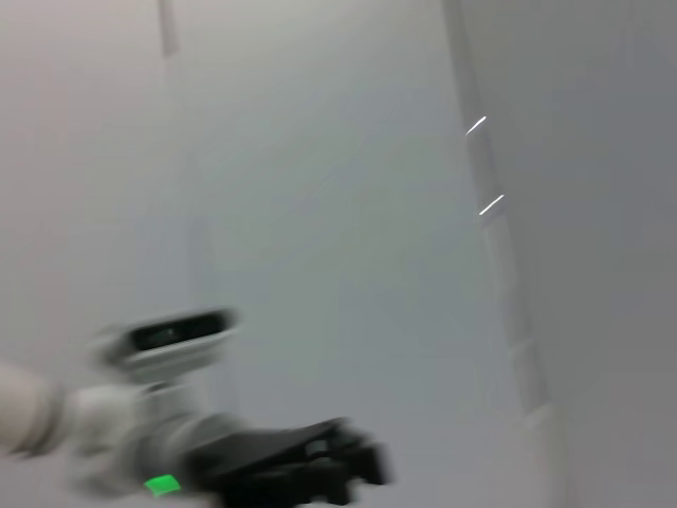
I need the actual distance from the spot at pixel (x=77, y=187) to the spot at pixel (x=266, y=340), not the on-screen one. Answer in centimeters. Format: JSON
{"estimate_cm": 29.2}
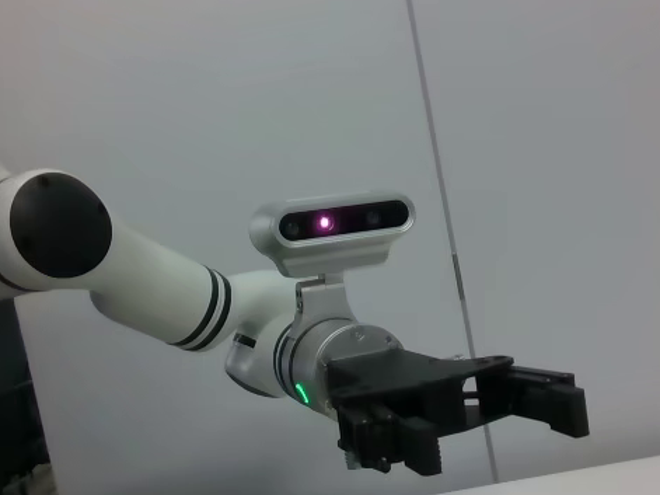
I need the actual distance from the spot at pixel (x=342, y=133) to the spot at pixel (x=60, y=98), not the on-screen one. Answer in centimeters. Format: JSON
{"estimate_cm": 26.9}
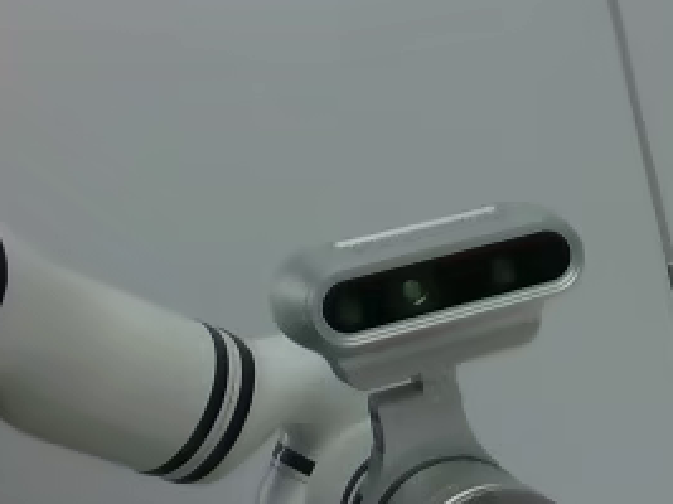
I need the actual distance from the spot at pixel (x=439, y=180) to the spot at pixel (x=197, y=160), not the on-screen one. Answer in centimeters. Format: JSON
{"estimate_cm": 12.9}
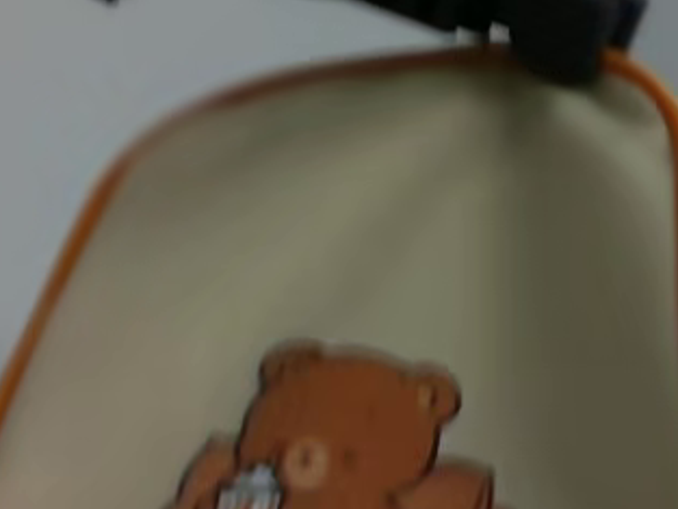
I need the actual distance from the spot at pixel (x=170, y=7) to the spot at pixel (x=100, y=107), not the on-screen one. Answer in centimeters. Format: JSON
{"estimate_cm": 6.7}
